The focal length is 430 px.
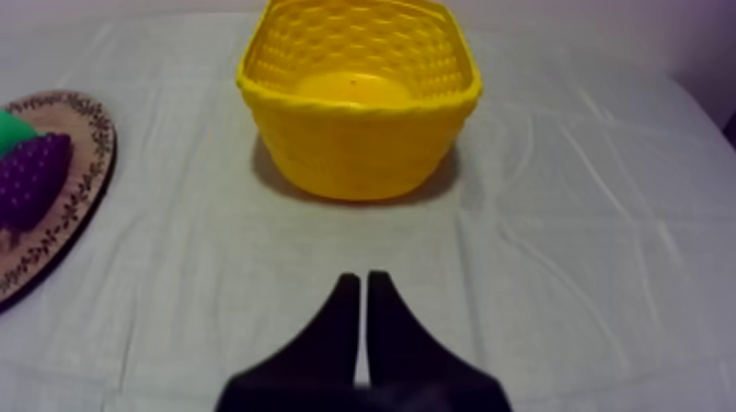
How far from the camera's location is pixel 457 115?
11.39 inches

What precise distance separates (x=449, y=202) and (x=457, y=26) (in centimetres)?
16.4

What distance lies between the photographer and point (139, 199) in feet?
1.04

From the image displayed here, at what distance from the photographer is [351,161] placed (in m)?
0.30

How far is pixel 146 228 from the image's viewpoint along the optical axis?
29.9 cm

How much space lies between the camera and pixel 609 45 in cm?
61.1

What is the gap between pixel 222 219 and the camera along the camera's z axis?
0.32 meters

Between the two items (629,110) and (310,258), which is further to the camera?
(629,110)

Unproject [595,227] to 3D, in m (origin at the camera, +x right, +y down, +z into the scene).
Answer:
(0.199, 0.019, 0.359)

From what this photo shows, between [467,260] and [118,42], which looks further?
[118,42]

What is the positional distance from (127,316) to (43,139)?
19.8 centimetres

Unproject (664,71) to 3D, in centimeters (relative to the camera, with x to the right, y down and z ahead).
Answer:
(53.6, -25.6, 64.4)

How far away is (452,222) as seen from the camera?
1.123 ft

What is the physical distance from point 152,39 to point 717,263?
2.448ft

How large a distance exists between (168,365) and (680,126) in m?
0.69

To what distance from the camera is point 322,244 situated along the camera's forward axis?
31.3 centimetres

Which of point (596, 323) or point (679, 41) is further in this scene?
point (679, 41)
